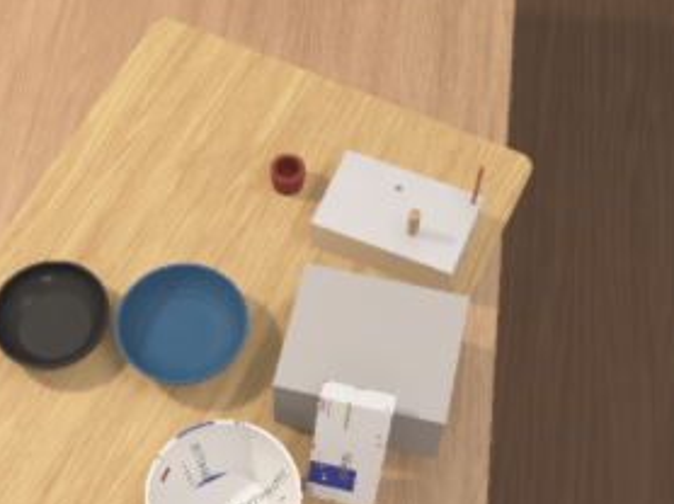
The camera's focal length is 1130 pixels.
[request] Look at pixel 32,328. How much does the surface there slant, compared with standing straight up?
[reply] about 89°
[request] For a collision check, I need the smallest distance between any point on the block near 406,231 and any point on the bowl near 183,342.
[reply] about 8.4 cm
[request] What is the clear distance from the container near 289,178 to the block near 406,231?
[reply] about 2.9 cm
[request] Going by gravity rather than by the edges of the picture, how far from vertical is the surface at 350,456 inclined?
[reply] about 27°
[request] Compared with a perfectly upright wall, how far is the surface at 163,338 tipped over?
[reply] about 89°
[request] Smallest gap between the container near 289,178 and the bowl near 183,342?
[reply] about 10.8 cm
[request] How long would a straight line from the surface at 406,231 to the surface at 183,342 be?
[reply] about 21.2 cm
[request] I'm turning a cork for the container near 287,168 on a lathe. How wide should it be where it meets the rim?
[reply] about 2.3 cm
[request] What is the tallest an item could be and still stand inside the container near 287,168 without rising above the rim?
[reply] about 1.8 cm
